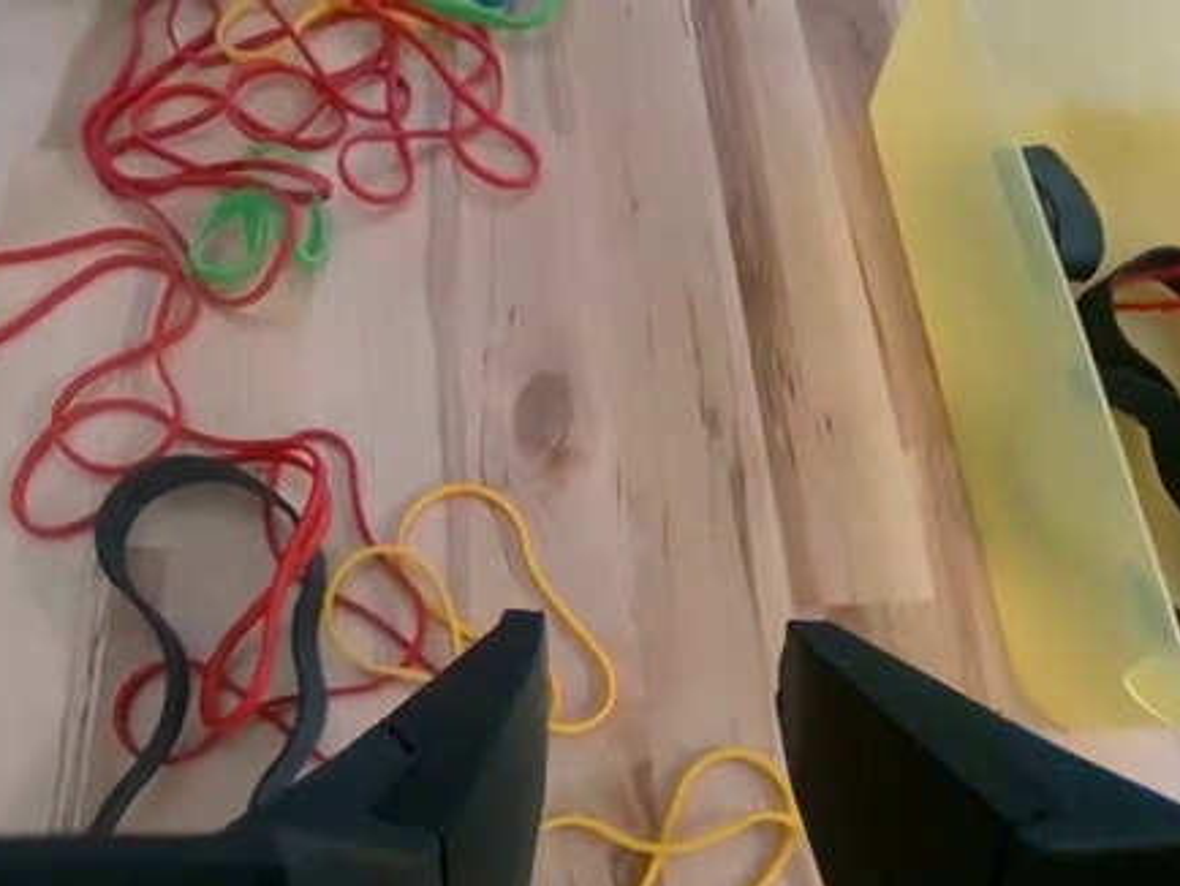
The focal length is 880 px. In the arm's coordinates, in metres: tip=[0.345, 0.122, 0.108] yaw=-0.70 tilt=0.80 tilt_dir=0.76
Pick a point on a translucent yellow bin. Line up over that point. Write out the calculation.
Translucent yellow bin: at (1137, 82)
Spot straight below the gripper: (584, 768)
Error right in the picture ≈ 0.213 m
Error up in the picture ≈ 0.255 m
Picture right, in the arm's axes = (cos(yaw), sin(yaw)) = (cos(-0.70), sin(-0.70)) = (0.765, -0.644)
Picture up, in the arm's axes = (-sin(yaw), cos(yaw)) = (0.644, 0.765)
Move = error right × picture right + error up × picture up = 0.213 × (0.765, -0.644) + 0.255 × (0.644, 0.765) = (0.327, 0.058) m
Target = tip + move = (0.345, 0.122) + (0.327, 0.058) = (0.672, 0.180) m
Distance to move = √(0.327² + 0.058²) = 0.332 m
Lined up before the move (within 0.02 m)? 0.332 ≥ 0.02, so no
